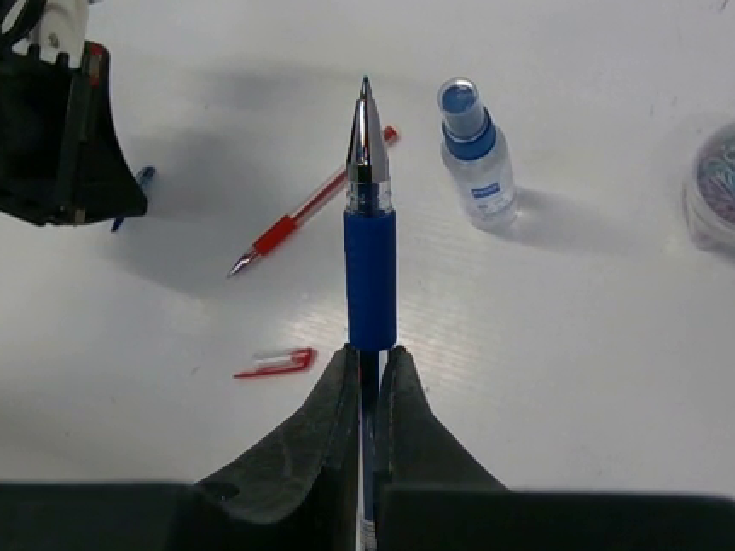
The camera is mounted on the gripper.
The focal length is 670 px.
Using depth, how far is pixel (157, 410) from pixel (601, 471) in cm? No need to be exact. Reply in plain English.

Just about 26 cm.

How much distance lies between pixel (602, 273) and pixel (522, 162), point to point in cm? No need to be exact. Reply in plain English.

About 8 cm apart.

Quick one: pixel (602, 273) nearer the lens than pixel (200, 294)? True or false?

True

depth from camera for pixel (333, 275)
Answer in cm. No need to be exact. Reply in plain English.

That's 41 cm.

